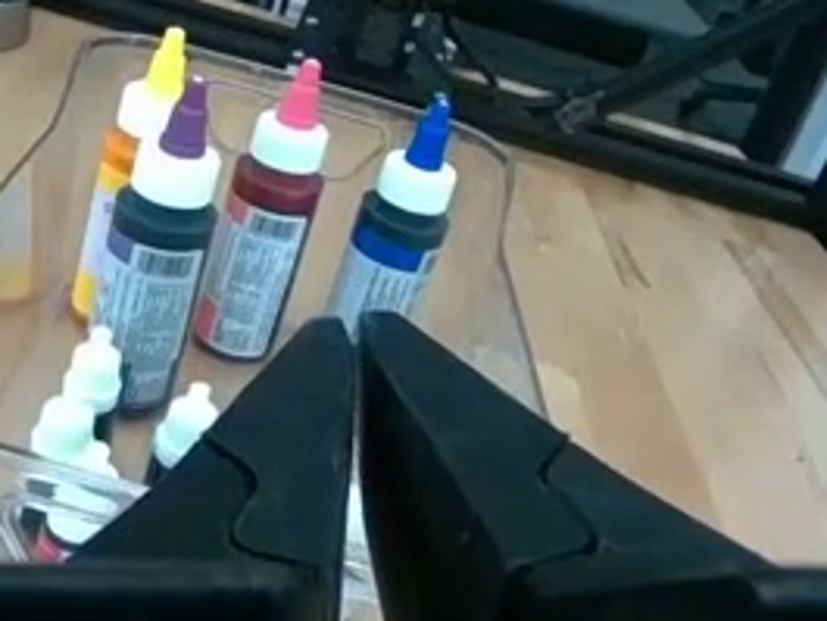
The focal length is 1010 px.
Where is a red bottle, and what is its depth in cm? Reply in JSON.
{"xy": [279, 185], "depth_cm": 37.6}
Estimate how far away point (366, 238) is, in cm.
38.6
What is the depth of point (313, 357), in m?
0.093
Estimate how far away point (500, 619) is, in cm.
6.2
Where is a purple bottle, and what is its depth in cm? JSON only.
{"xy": [163, 220], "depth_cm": 33.3}
